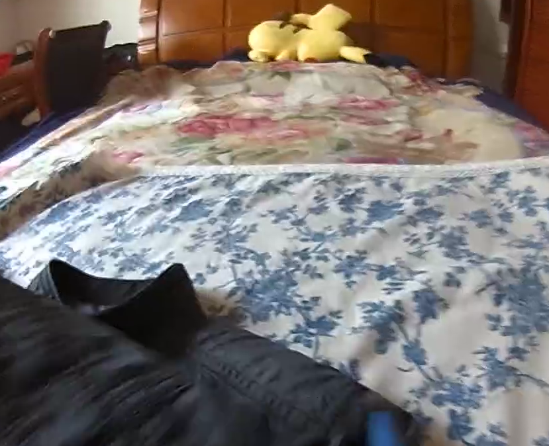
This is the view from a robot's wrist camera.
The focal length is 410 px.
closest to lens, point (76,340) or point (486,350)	point (76,340)
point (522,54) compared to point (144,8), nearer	point (522,54)
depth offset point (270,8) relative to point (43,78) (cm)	46
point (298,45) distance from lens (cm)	148
